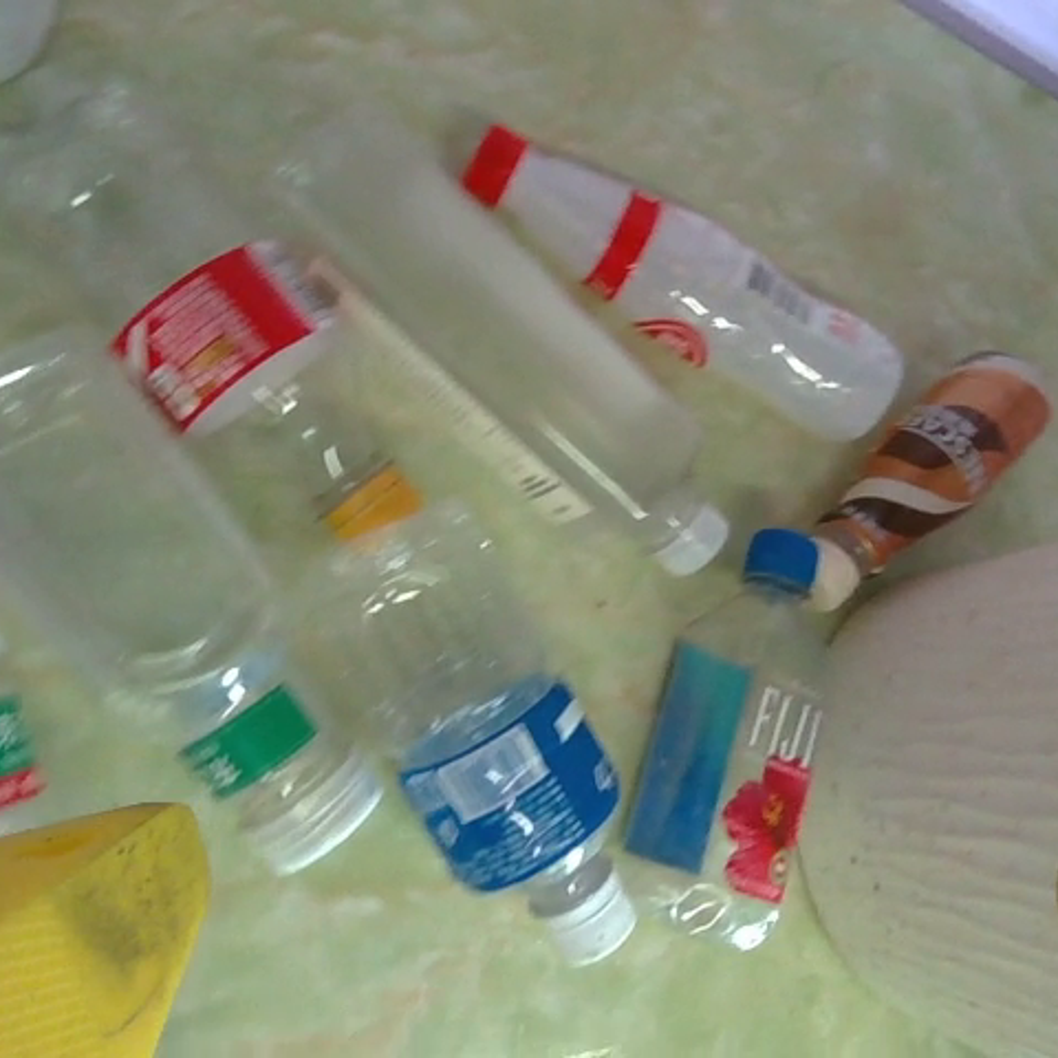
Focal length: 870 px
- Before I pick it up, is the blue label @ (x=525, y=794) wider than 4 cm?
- Yes
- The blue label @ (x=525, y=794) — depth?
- Approximately 26.5 cm.
